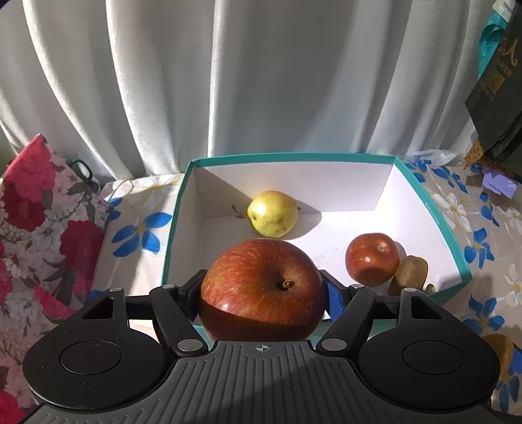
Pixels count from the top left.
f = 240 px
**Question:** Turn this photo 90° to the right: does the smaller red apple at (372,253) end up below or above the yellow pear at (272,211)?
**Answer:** Below

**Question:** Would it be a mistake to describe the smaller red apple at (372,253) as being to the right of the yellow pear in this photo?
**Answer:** No

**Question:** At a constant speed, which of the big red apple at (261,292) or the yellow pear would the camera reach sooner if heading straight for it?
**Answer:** The big red apple

